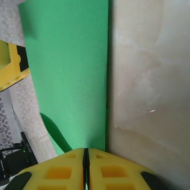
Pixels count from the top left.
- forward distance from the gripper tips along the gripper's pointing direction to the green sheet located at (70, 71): 20 mm
